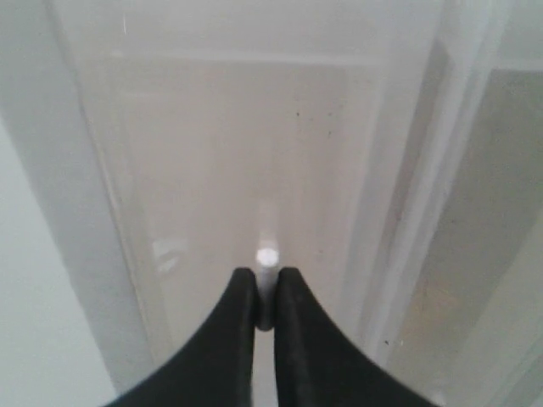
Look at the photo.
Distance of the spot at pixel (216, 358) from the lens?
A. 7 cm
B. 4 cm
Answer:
A
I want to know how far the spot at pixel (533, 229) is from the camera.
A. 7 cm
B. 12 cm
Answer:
B
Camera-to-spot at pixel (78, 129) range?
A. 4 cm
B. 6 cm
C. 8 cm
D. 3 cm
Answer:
C
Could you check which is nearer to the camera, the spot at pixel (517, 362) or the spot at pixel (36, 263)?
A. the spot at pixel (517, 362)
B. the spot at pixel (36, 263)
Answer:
B
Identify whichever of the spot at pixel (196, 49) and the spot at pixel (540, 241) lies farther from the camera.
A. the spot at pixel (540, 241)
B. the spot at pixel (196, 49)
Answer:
A
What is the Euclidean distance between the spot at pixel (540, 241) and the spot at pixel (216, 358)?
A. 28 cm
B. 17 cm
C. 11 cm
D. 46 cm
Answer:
C
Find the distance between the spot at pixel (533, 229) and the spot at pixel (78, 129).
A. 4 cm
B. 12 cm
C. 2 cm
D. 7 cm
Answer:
B
